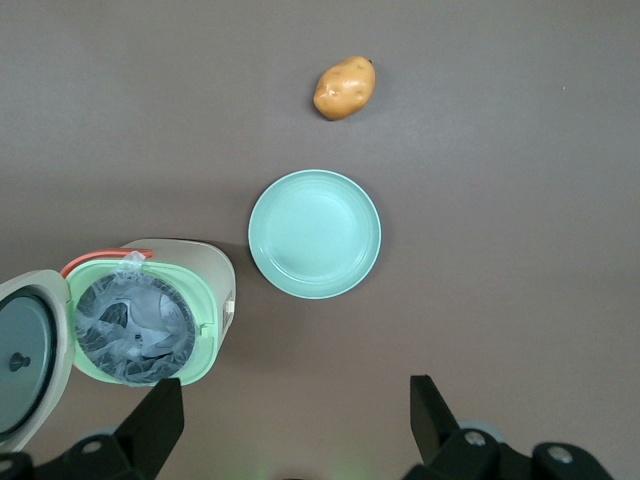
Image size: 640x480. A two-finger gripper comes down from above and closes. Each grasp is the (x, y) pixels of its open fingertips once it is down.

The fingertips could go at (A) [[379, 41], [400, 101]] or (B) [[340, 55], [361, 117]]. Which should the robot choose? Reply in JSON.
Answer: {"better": "B", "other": "misses"}

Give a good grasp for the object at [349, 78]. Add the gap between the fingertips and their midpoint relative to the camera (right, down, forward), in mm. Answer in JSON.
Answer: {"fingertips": [[331, 61], [358, 119]], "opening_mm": 87, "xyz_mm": [29, -211, 540]}

